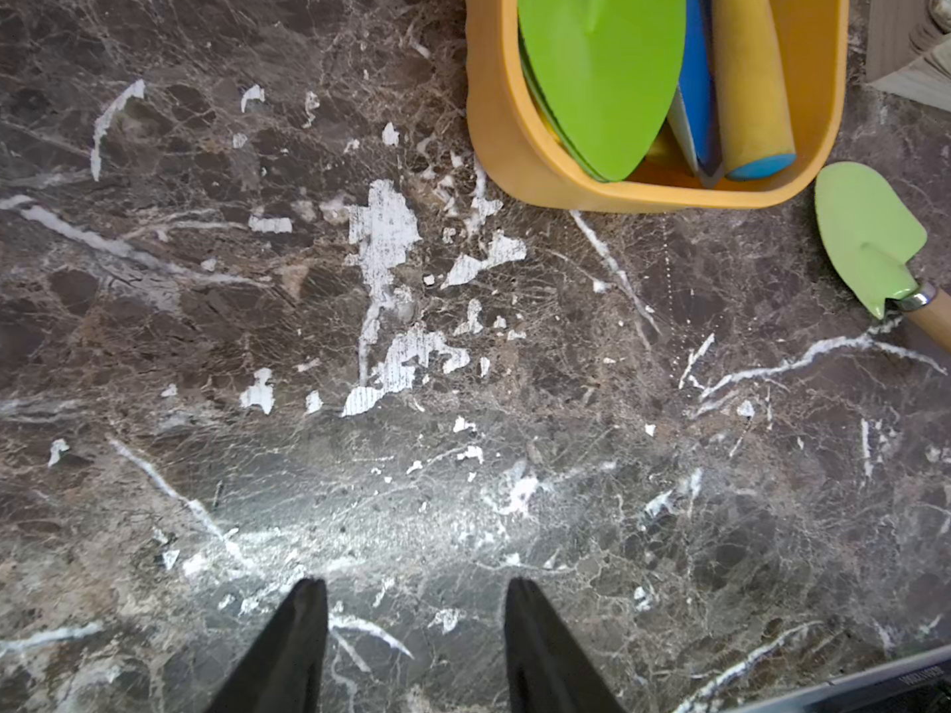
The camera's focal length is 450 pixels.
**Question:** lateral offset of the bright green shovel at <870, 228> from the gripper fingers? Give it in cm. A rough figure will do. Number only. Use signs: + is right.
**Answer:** +30

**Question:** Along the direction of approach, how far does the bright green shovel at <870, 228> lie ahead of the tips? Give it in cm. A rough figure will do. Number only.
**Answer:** 23

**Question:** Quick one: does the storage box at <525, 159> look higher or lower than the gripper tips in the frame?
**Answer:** higher

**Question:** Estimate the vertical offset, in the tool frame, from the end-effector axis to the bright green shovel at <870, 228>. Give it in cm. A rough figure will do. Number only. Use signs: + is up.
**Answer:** +2

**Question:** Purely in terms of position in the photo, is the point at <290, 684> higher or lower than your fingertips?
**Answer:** lower

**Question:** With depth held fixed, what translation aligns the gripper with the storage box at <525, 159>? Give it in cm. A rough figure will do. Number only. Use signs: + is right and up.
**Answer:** (+4, +7)

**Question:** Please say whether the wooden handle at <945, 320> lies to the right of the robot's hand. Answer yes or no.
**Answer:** yes

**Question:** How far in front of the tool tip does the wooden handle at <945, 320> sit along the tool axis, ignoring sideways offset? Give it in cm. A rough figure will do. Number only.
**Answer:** 20

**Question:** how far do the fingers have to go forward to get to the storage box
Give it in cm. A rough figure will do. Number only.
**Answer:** 12

